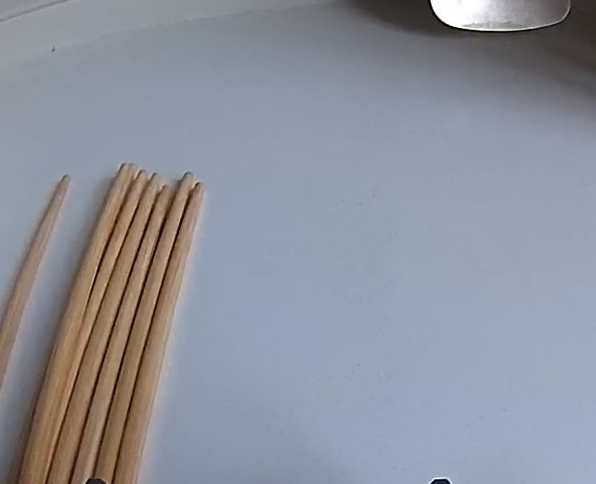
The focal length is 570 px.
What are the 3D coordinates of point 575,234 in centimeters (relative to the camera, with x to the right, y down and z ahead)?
(10.7, -0.7, 20.5)

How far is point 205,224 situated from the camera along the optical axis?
0.227m

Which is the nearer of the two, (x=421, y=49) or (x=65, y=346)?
(x=65, y=346)

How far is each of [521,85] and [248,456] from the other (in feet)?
0.812

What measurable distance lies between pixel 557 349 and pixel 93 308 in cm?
15.8

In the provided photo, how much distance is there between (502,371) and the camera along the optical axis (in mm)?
164

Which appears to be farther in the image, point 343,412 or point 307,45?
point 307,45

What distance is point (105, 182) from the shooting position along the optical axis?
0.261m

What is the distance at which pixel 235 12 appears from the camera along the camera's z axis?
1.361 ft

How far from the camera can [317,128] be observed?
27.2 centimetres

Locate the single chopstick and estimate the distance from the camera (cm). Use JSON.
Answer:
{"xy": [10, 339], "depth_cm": 19.2}

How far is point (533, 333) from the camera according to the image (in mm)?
173

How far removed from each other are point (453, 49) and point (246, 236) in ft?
0.654

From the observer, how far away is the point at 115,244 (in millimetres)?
218

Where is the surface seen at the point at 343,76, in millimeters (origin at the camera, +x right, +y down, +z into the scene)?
(26, -94, 312)

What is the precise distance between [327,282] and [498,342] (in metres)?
0.062

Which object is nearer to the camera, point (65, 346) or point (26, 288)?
point (65, 346)

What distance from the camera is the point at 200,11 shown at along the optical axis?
0.415 m
